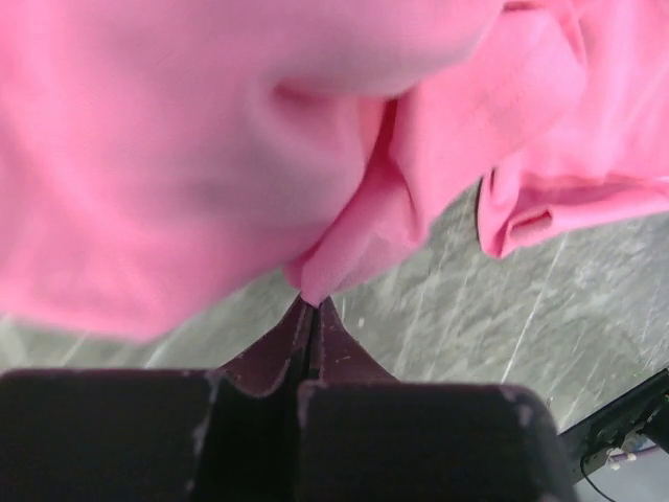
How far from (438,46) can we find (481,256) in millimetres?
159

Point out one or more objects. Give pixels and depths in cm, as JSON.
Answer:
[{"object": "pink t-shirt", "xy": [209, 157], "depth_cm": 11.3}]

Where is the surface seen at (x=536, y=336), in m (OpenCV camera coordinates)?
(0.150, 0.061, 0.299)

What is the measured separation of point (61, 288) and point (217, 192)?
63 millimetres

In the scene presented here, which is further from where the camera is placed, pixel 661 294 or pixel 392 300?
pixel 661 294

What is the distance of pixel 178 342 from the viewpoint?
0.575 ft

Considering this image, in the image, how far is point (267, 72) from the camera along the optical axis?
0.10 meters

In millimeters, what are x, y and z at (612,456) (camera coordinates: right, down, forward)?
(334, 243, 484)

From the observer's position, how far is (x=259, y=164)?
114mm

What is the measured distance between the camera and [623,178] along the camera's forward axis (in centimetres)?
22.4

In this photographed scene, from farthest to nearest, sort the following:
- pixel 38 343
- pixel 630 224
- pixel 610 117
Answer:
1. pixel 630 224
2. pixel 610 117
3. pixel 38 343

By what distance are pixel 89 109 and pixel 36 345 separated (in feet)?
0.31

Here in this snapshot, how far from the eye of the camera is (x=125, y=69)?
0.11 meters

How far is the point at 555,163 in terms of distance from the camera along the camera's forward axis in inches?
7.90

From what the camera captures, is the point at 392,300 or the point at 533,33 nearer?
the point at 533,33

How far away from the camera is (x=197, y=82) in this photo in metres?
0.10

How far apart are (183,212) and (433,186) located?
0.266ft

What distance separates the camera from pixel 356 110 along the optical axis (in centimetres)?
12.0
